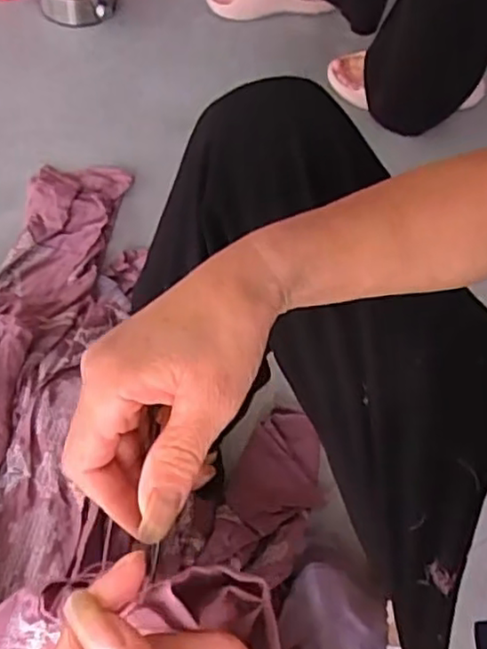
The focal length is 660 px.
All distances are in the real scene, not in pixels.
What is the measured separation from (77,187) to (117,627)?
2.536 feet

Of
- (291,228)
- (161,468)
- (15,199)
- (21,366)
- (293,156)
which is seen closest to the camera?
(161,468)

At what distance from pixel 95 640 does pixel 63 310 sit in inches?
23.96

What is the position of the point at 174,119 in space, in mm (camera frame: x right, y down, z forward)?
(-112, -333, 1060)

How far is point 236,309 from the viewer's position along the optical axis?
10.26 inches

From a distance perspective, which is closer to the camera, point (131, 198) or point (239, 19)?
point (131, 198)

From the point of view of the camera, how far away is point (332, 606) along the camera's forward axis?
0.647m

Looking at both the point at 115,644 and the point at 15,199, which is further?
the point at 15,199

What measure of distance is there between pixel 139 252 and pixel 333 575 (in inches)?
17.90

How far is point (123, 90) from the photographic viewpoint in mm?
1050

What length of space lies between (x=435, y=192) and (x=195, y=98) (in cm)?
84.4

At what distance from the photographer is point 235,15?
1147 millimetres

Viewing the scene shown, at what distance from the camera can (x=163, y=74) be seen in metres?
1.096

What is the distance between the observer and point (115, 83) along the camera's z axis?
3.458 ft

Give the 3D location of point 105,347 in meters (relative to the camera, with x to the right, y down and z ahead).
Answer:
(-0.054, 0.009, 0.256)

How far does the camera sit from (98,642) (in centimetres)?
21.4

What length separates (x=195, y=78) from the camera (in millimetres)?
1117

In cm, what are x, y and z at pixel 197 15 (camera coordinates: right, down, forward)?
(-8.2, -55.1, 116.4)

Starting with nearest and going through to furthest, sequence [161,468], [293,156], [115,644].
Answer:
[115,644], [161,468], [293,156]

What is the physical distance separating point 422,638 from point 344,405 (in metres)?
0.146

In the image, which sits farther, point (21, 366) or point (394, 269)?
point (21, 366)

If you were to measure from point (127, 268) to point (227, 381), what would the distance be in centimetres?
62.0

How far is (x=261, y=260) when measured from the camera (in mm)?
275
